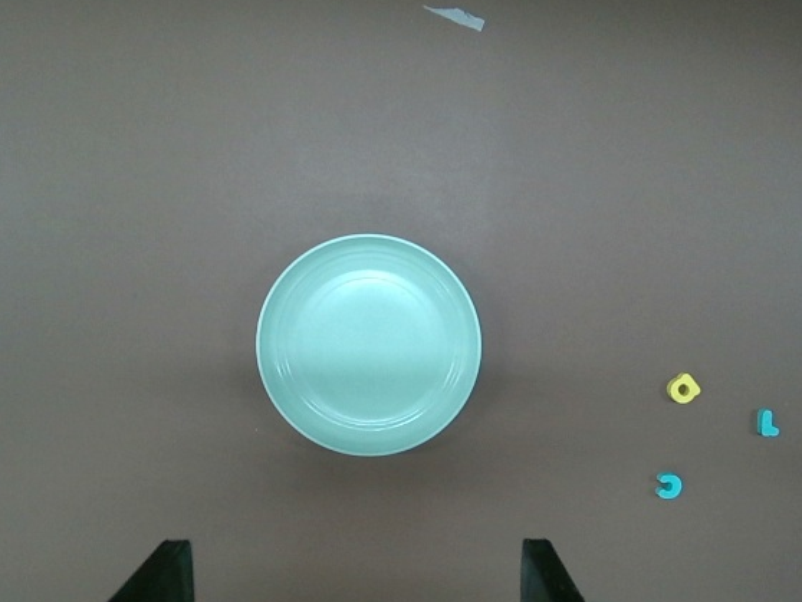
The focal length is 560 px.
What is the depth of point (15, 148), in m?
0.492
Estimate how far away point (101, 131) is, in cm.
49.1
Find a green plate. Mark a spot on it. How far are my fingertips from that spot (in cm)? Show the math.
Where the fingertips would meet: at (358, 551), depth ≈ 16.4 cm
Green plate: at (368, 338), depth ≈ 50.9 cm
Forward = object depth - fingertip depth = 50.9 - 16.4 = 34.5 cm
Right of the fingertips ≈ -1.3 cm
Down from the fingertips ≈ -6.5 cm
Distance = √(forward² + right² + down²) = √(34.5² + (-1.3)² + (-6.5)²) = 35.1 cm
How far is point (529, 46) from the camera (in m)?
0.486
